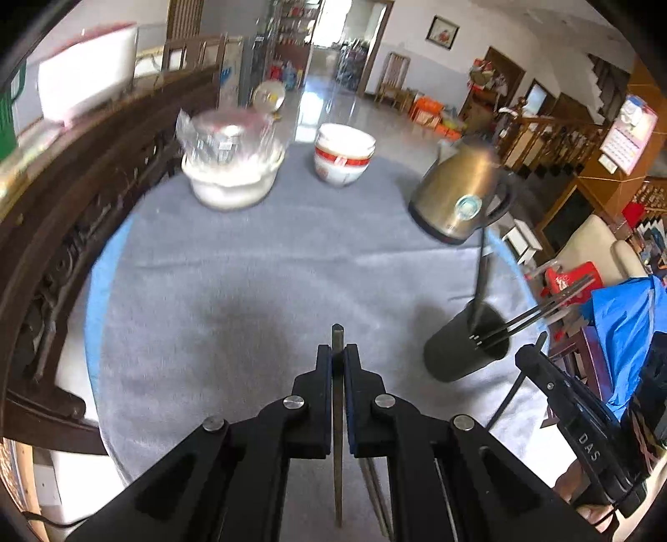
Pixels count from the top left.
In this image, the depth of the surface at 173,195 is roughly 0.40 m.
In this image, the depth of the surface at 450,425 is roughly 0.06 m.
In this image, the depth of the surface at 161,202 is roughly 0.38 m.
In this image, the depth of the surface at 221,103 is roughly 1.49 m.
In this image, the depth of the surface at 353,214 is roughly 0.47 m.
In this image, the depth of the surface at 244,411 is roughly 0.24 m.
